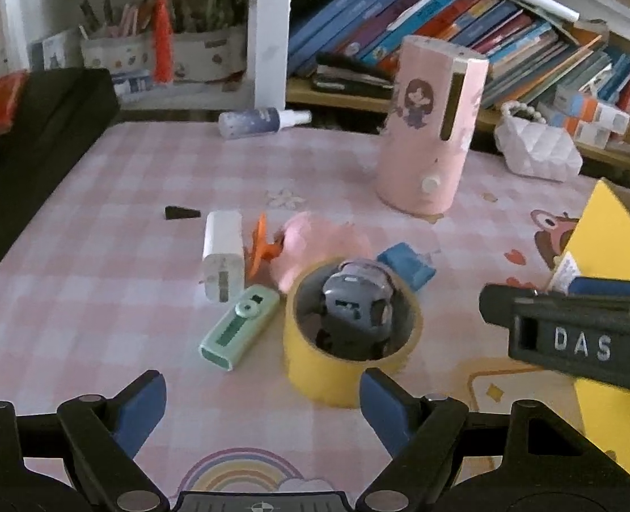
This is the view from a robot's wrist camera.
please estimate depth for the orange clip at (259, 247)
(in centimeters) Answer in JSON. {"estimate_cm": 28.9}
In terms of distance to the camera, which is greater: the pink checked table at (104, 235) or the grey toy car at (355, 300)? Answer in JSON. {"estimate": "pink checked table"}
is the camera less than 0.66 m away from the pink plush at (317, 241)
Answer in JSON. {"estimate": true}
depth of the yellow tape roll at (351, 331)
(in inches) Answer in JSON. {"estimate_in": 9.5}
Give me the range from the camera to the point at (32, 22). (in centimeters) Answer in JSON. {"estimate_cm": 52.2}
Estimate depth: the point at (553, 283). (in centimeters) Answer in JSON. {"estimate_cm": 33.7}
